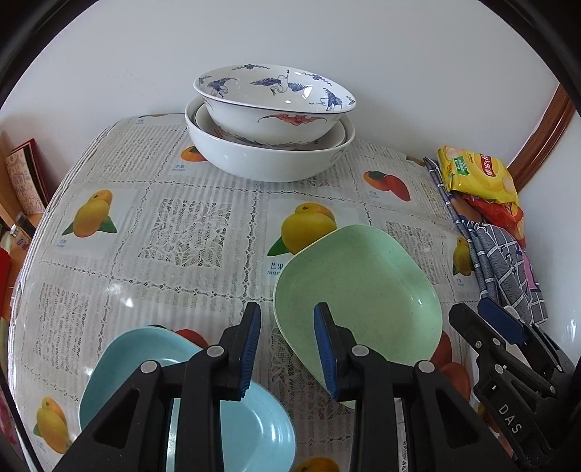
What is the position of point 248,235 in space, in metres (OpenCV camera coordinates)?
(-0.035, -0.016, 0.203)

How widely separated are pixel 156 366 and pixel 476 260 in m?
0.385

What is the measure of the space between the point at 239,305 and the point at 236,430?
9.8cm

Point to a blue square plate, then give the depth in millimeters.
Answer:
(127,359), 115 millimeters

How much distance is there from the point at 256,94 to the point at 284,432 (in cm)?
36.4

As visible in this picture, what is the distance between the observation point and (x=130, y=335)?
0.376ft

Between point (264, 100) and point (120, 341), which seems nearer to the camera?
point (120, 341)

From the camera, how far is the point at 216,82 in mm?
205

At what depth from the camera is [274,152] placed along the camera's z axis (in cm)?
17.0

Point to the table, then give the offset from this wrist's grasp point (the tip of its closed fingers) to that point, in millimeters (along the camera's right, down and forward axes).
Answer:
[181,232], offset (-97, -54, 61)

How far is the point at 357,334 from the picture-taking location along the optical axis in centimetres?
17.6

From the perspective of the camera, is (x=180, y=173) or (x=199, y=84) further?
(x=180, y=173)

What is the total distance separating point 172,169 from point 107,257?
12.8 cm

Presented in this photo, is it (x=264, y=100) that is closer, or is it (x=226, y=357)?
(x=226, y=357)

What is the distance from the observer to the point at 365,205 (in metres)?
0.255

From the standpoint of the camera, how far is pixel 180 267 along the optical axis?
0.175 meters

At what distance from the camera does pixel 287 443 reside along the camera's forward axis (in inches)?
3.80

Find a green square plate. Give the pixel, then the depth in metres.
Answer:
[363, 298], 0.194 metres

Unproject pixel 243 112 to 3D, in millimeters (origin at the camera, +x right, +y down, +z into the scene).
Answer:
(-36, -118, 159)

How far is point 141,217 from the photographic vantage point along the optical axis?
7.47 inches
